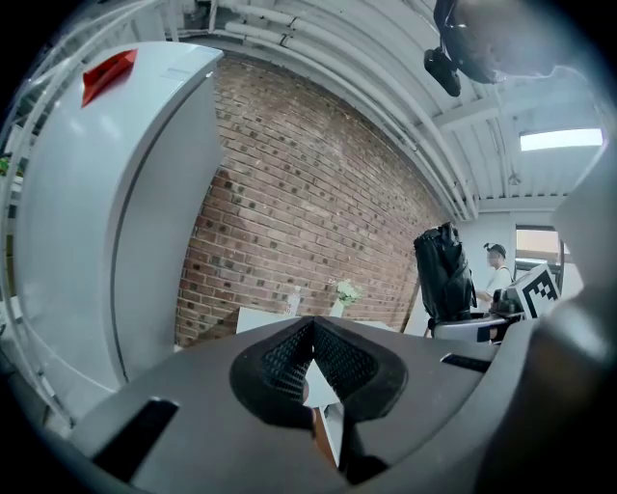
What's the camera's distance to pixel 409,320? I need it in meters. about 1.396 meters
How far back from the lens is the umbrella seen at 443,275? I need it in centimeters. about 16.2 centimeters
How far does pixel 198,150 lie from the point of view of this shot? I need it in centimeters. about 35.4 centimeters
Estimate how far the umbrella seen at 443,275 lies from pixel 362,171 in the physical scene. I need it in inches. about 44.1 inches
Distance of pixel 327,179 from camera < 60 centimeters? no
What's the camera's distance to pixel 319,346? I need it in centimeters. about 9.2 centimeters
